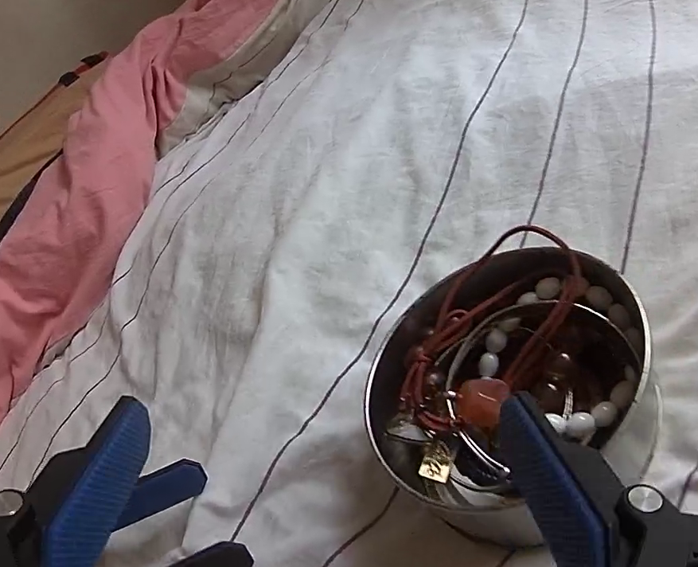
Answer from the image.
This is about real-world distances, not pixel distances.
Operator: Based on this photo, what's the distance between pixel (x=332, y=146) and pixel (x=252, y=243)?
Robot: about 8.9 centimetres
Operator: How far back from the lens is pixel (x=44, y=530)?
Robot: about 6.5 centimetres
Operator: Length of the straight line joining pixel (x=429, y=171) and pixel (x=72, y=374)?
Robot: about 32.9 centimetres
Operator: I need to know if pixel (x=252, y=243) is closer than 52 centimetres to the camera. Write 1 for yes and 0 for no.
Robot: 1
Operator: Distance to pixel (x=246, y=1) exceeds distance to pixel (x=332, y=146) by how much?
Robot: about 18.4 centimetres
